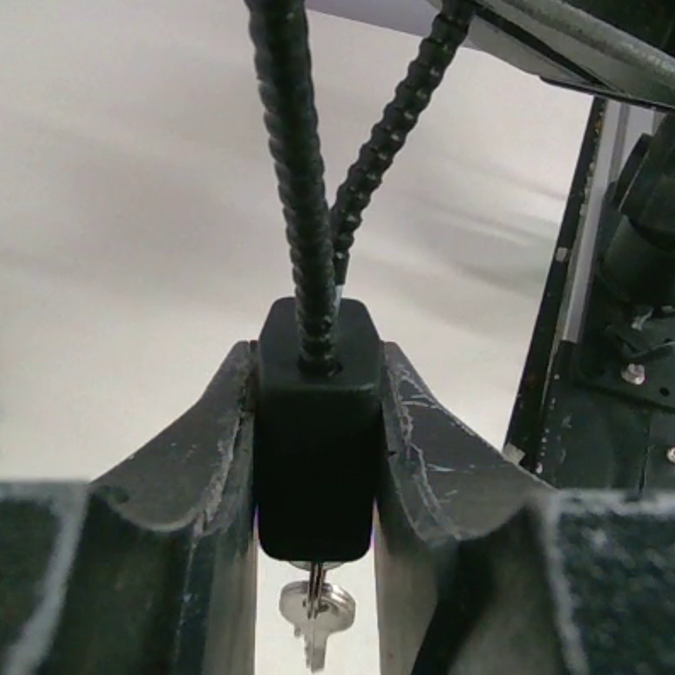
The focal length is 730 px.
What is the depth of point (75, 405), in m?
0.446
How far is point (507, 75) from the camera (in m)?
0.693
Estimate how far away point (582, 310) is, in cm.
50.2
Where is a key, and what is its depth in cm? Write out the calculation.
Pixel: (322, 616)
Endpoints: (296, 631), (354, 604)
Size in pixels = √((354 − 296)² + (631 − 604)²) = 64 px
Actual size ≈ 1.2 cm
Depth = focal length × actual size / size in pixels = 730 × 1.2 / 64 = 13.7 cm
